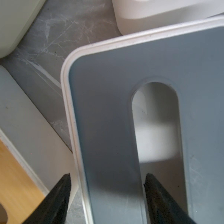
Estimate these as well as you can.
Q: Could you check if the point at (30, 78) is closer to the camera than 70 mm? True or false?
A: False
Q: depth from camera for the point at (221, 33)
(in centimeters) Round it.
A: 8 cm
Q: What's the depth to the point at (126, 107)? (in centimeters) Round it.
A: 9 cm
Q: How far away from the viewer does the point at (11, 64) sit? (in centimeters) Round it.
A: 15 cm
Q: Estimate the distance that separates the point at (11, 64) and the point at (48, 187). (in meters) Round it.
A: 0.14 m
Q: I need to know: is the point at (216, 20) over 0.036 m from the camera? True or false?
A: True
